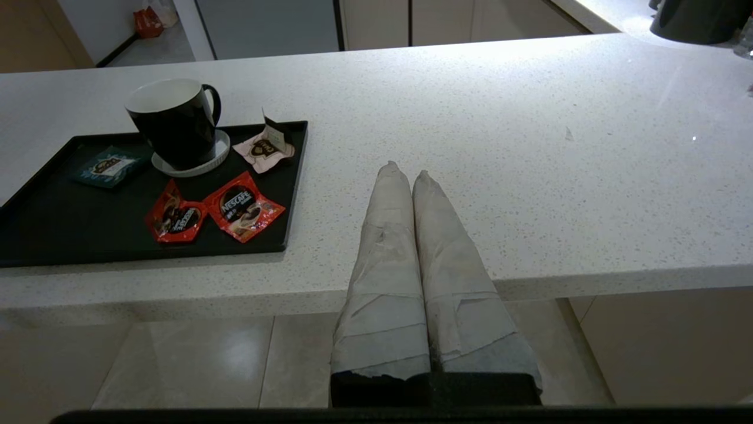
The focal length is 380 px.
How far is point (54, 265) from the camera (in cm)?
37.8
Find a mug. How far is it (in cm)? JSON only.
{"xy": [173, 116], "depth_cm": 43.2}
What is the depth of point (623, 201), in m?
0.407
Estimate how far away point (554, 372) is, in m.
1.103
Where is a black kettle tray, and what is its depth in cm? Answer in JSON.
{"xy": [72, 222], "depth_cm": 41.5}
